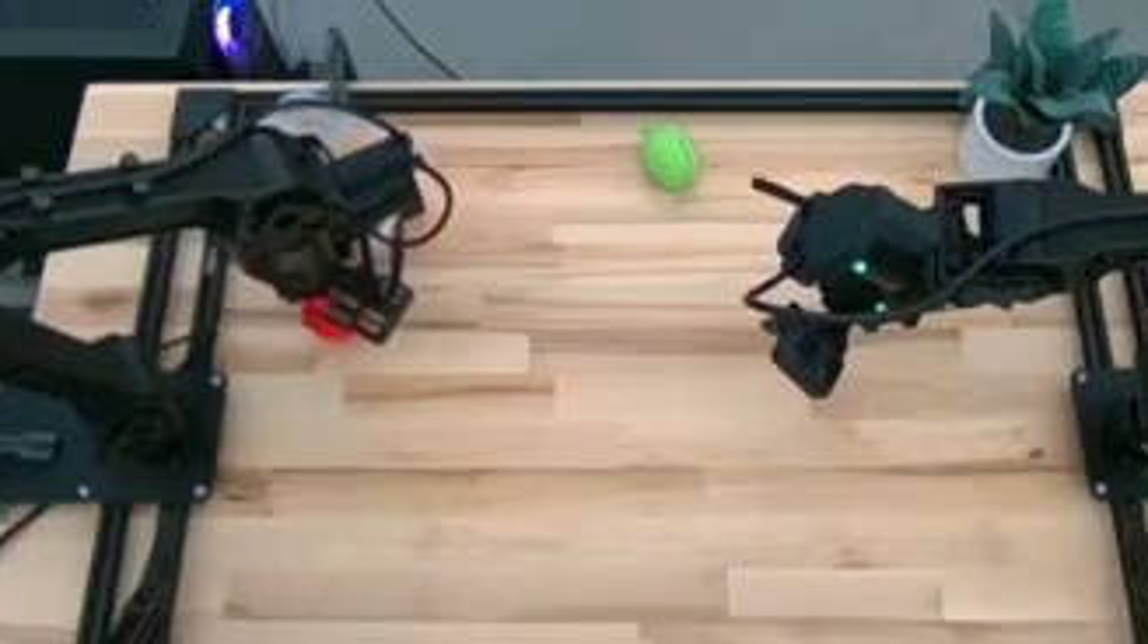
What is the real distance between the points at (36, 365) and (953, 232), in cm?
65.8
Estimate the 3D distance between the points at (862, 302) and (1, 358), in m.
0.618
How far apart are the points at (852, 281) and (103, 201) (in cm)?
51.7
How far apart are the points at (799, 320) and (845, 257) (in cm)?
11.4
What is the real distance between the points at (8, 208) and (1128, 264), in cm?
70.7
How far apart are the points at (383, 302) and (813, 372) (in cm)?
36.8
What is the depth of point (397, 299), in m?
0.947
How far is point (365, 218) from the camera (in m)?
0.870
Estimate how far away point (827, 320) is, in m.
0.858
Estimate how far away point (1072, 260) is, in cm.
70.2
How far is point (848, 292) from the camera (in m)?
0.841
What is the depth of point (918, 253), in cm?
74.8
